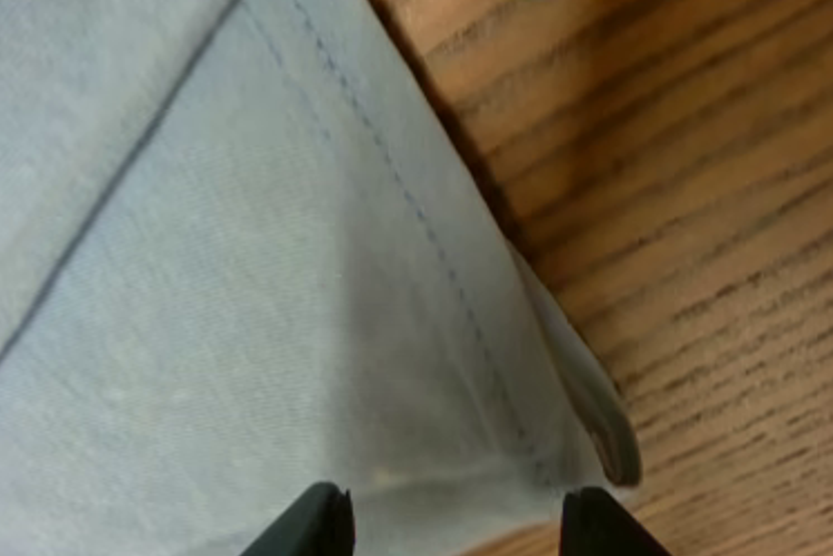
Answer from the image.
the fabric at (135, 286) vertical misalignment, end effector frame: up by 1.5 cm
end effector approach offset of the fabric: 3.8 cm
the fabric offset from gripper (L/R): left by 5.5 cm
